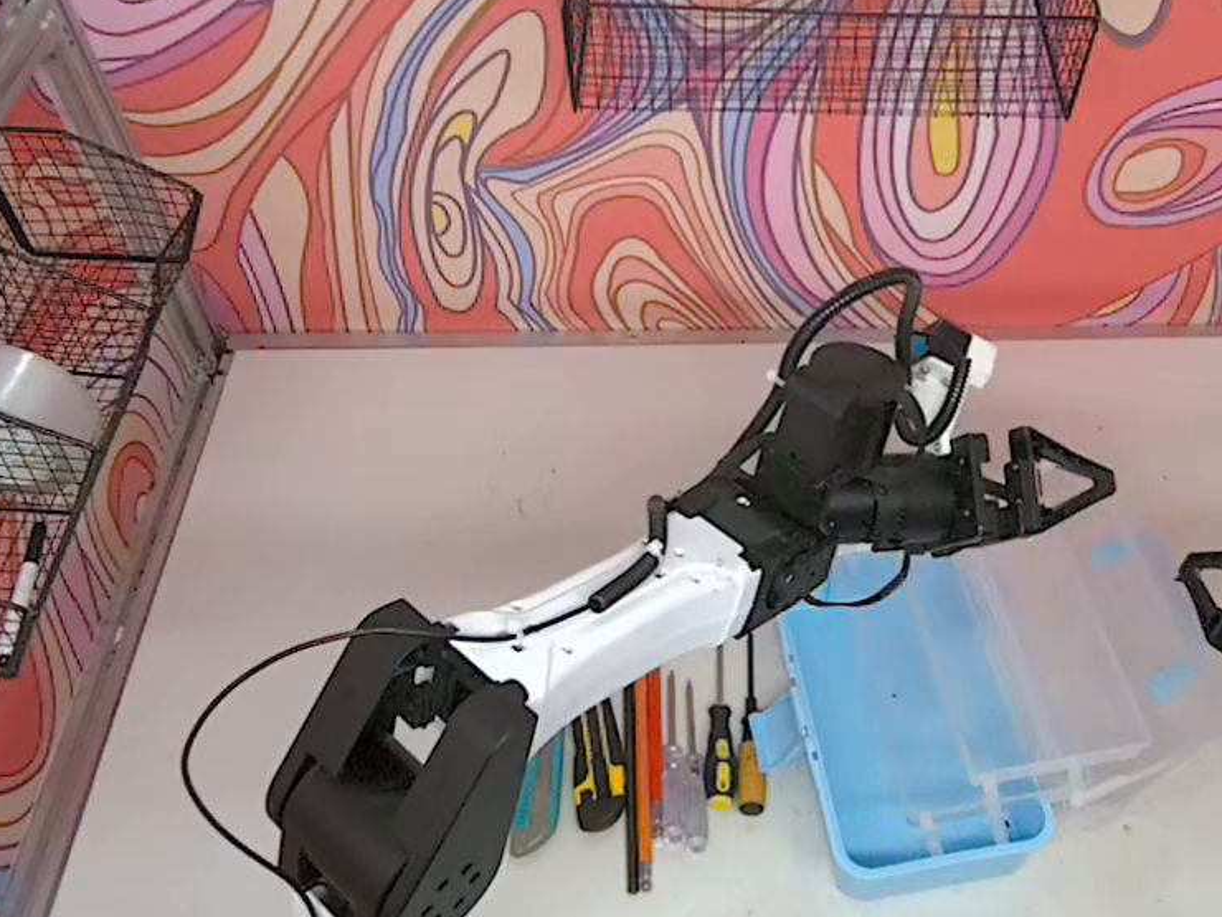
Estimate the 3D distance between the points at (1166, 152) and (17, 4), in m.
0.986
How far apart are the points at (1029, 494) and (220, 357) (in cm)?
88.7
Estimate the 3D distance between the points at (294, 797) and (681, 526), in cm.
23.3
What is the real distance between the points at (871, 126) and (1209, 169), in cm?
32.7
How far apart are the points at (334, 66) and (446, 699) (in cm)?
70.7
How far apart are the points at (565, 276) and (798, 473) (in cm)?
59.7
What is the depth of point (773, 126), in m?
1.111
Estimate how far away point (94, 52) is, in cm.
102.0
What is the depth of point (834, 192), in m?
1.159
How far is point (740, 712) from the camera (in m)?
0.957
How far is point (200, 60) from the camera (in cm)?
103.3
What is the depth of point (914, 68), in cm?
105.8
